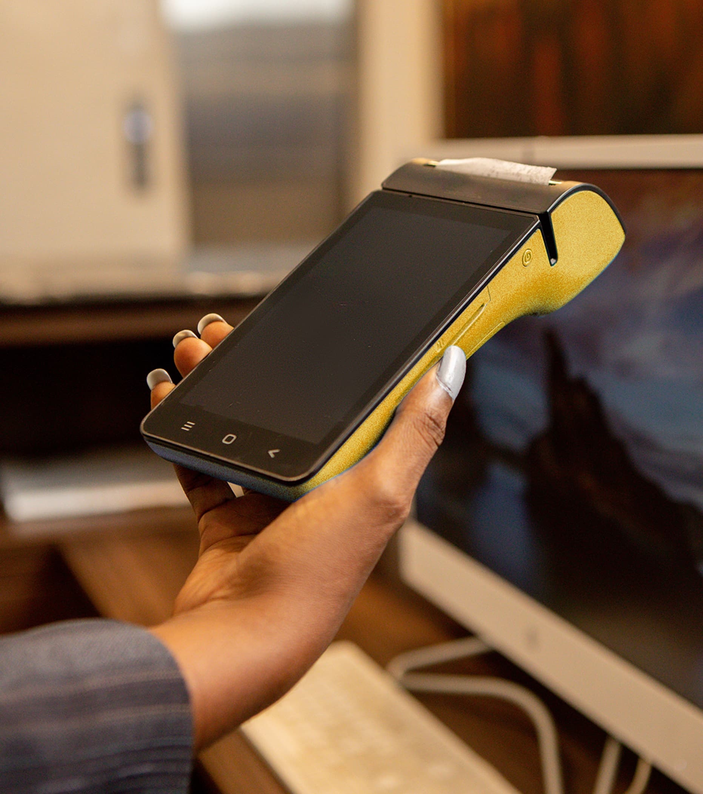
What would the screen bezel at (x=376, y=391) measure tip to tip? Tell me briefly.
Judging from the image, the screen bezel at (x=376, y=391) is about 14.4 cm long.

